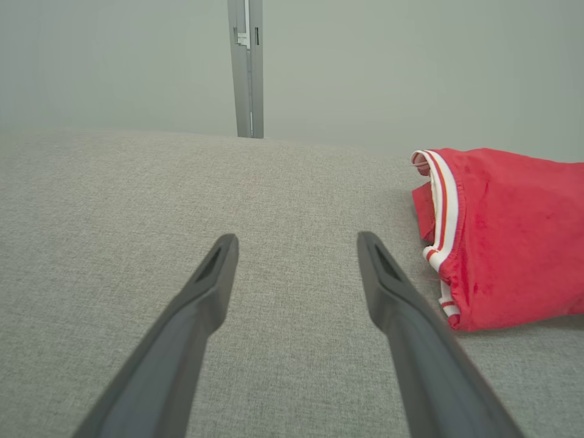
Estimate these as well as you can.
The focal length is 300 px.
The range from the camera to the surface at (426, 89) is 714 millimeters.
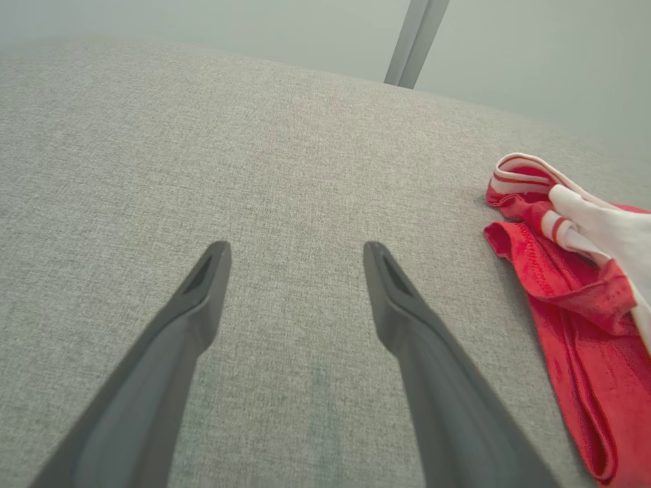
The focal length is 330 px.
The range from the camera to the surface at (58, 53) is 299 millimeters.
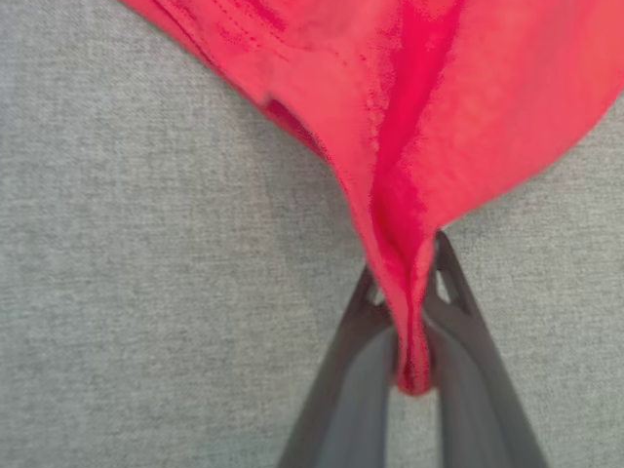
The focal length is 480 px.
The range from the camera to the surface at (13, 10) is 145 millimeters.
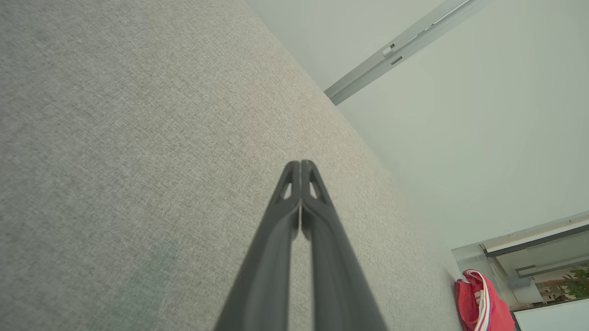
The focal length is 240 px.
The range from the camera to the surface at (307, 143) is 297 millimeters.
